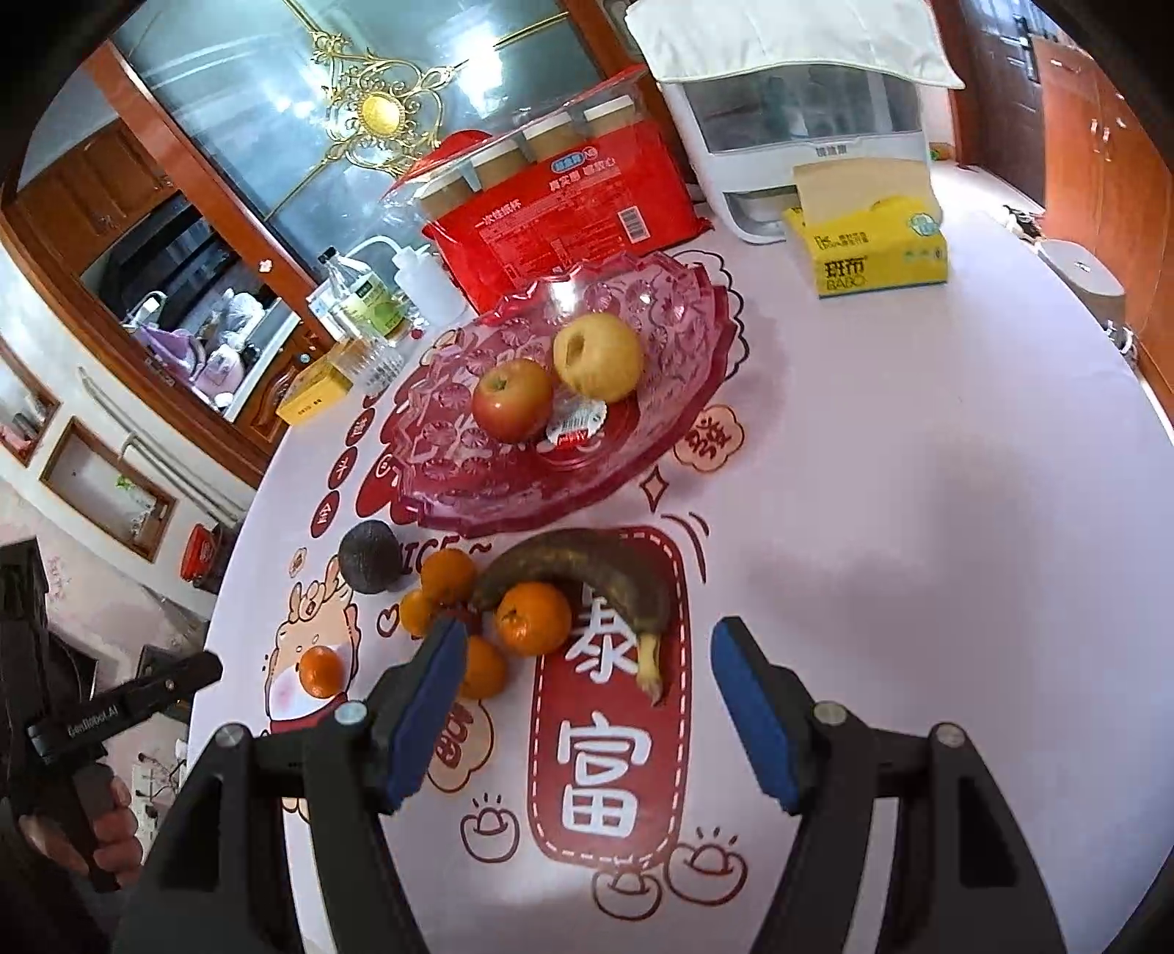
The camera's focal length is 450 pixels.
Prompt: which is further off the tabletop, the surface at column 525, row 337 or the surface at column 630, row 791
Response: surface at column 525, row 337

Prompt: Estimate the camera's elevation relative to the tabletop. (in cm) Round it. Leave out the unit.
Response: 24

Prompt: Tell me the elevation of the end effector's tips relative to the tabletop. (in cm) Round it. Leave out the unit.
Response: 12

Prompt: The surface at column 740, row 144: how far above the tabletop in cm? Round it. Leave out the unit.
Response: 12

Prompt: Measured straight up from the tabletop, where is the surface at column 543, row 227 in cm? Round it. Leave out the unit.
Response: 9

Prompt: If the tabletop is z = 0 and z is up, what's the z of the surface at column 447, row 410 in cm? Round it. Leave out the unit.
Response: 4

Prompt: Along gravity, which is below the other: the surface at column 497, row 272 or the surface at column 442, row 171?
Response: surface at column 497, row 272

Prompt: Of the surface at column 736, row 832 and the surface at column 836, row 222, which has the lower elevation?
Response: surface at column 736, row 832

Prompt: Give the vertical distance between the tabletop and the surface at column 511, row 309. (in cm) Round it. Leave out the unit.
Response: 6

